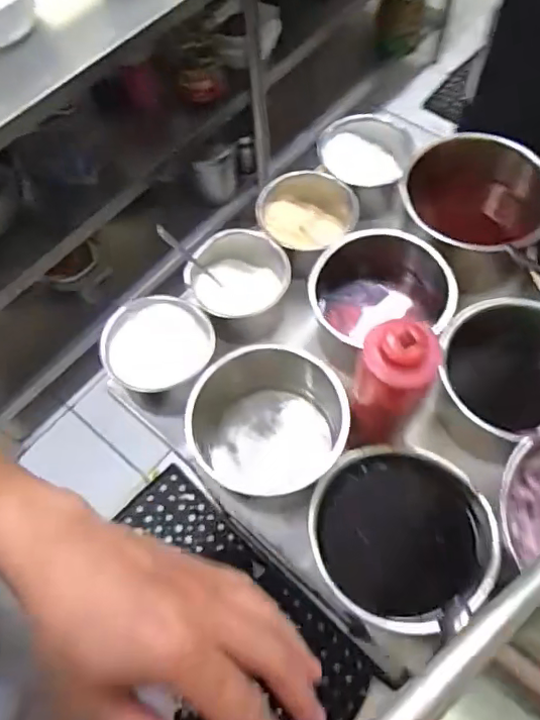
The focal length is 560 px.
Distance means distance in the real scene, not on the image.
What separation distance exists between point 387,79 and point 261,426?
4.923 ft

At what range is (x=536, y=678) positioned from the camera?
16.92 inches

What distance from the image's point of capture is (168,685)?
0.858ft

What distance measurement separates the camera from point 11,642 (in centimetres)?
36.4

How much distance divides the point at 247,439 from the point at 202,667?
36.3cm

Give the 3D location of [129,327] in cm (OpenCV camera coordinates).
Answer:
(-15.5, -3.7, 62.4)

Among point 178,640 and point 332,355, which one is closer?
point 178,640

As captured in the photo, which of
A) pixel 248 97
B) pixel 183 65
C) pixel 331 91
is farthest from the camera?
pixel 331 91

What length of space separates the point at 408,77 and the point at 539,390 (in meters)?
1.462

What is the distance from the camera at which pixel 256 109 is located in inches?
49.53

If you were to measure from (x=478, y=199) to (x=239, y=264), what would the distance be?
0.311 metres

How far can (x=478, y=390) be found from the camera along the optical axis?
642 millimetres

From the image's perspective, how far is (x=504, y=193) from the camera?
0.677 metres

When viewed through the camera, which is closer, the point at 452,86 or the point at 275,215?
the point at 275,215

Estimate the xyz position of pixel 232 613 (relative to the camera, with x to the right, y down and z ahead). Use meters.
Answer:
(-0.018, 0.124, 0.287)

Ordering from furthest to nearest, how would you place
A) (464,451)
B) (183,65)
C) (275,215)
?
(183,65)
(275,215)
(464,451)

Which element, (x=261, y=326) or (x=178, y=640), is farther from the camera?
(x=261, y=326)

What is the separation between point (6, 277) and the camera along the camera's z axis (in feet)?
3.388

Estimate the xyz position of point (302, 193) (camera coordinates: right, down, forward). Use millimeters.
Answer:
(41, -210, 697)

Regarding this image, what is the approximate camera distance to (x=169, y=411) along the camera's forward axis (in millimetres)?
639

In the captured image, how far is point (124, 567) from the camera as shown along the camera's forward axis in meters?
0.282

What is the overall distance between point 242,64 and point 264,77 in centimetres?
6.2

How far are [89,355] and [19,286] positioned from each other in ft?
1.087
